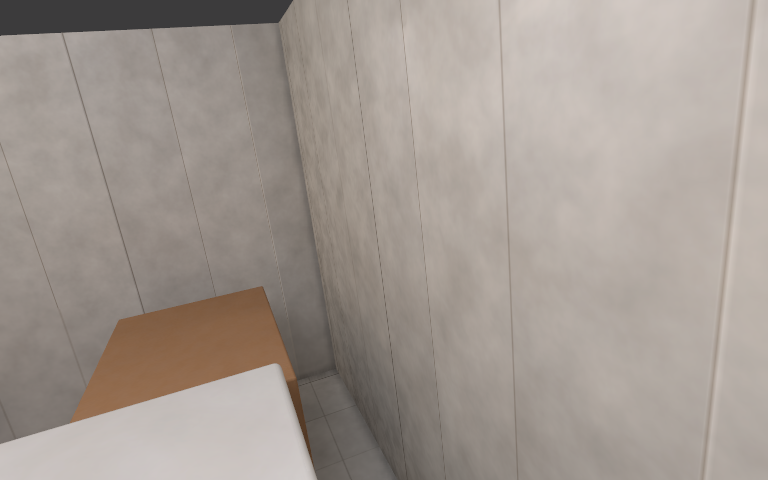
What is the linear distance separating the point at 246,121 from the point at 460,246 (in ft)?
4.763

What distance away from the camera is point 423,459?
49.61 inches

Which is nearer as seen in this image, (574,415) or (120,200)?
(574,415)

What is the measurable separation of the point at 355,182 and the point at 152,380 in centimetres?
80.3

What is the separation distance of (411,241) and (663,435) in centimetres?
62.2

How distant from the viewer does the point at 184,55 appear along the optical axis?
1.785m

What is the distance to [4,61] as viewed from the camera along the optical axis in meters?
1.586

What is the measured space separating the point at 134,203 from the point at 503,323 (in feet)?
5.560

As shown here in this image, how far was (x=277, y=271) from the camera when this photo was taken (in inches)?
83.56

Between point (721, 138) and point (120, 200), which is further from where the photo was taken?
point (120, 200)

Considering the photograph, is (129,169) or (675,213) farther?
(129,169)

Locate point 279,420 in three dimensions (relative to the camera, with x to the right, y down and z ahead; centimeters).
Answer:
(-20.7, 35.8, 87.1)

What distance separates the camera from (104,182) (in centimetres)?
178.0

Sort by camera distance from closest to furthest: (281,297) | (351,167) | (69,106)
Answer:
(351,167) → (69,106) → (281,297)

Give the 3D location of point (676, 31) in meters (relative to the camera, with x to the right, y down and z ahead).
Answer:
(0.246, -0.175, 0.369)

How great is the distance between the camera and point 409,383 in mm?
1235

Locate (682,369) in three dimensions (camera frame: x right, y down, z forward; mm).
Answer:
(292, 127, 429)

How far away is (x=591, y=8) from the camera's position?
0.440 m

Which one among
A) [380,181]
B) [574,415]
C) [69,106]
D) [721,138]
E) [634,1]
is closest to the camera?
[721,138]

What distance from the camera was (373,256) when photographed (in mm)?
1305

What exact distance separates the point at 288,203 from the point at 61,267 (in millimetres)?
952

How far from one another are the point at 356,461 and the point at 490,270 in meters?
1.309

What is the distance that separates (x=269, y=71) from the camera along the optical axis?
1915mm
